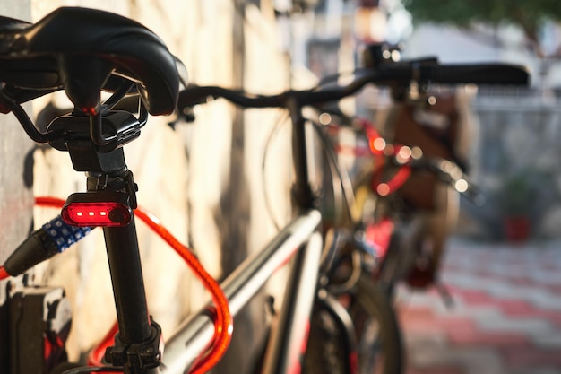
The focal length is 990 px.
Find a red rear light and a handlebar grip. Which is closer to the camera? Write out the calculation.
Red rear light: pixel (97, 210), depth ≈ 91.7 cm
Handlebar grip: pixel (476, 73), depth ≈ 127.0 cm
Compare the depths: 91.7 < 127.0
Closer: red rear light
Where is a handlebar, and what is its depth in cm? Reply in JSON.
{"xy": [366, 78], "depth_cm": 134.3}
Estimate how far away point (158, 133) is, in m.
1.540
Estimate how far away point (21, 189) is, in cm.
114.1
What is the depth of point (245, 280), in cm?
129.9
